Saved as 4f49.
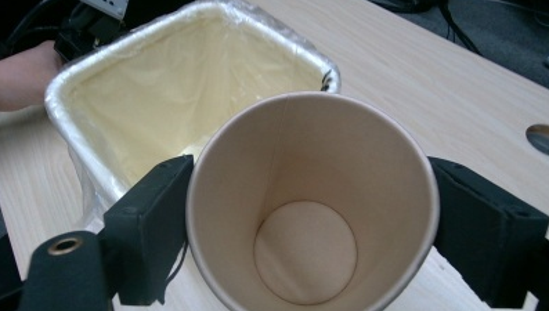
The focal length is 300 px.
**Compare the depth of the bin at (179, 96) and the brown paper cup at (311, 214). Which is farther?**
bin

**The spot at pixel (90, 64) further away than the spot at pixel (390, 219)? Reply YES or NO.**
YES.

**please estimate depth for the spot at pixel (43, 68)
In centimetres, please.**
33.0

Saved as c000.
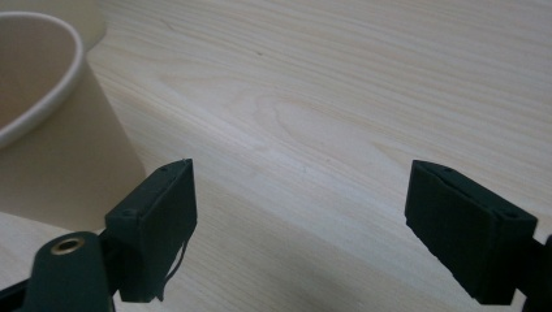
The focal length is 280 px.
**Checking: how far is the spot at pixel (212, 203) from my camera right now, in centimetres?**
15.4

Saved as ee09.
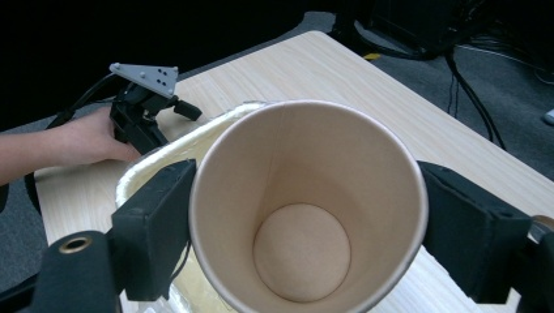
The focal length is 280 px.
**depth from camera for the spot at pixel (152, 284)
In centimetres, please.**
6.6

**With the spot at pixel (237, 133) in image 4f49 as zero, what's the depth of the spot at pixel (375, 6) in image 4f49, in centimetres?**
41.7

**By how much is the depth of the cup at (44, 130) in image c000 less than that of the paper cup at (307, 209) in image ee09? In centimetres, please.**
7.5

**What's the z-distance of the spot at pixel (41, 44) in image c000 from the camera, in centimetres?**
11.7

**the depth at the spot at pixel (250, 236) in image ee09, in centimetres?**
14.6

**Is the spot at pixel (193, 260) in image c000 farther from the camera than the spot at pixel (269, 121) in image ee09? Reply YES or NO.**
YES.

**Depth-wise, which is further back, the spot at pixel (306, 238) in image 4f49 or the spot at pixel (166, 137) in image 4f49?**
spot at pixel (166, 137) in image 4f49

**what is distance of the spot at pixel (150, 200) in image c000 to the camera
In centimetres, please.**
6.9

